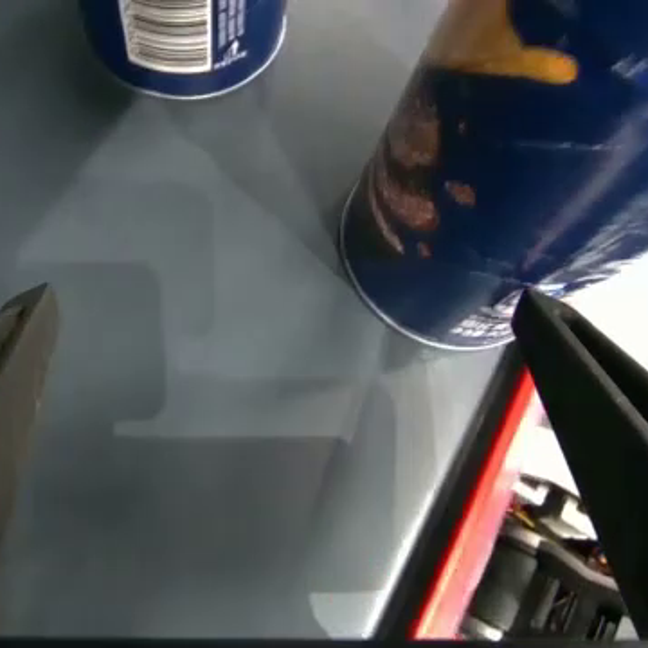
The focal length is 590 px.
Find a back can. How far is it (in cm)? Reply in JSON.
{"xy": [184, 36], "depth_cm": 15.3}
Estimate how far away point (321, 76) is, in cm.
19.1
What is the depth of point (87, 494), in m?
0.152
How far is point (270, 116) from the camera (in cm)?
18.6
